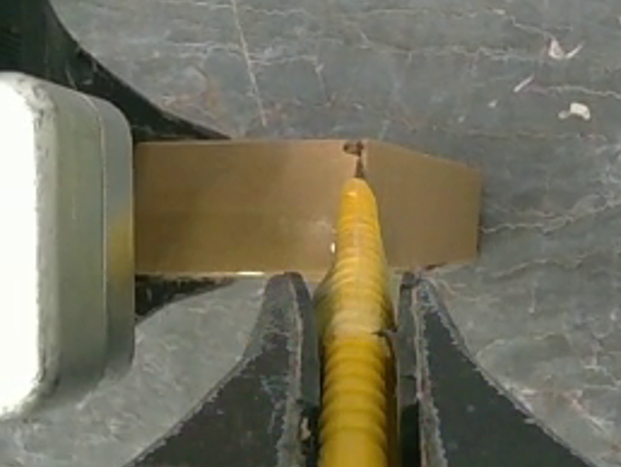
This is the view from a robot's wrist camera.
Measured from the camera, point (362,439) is 4.0 inches away.
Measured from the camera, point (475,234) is 12.5 inches away.
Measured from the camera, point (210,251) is 8.8 inches away.
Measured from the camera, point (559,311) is 12.7 inches away.
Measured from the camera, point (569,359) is 12.5 inches away.
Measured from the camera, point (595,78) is 13.1 inches away.
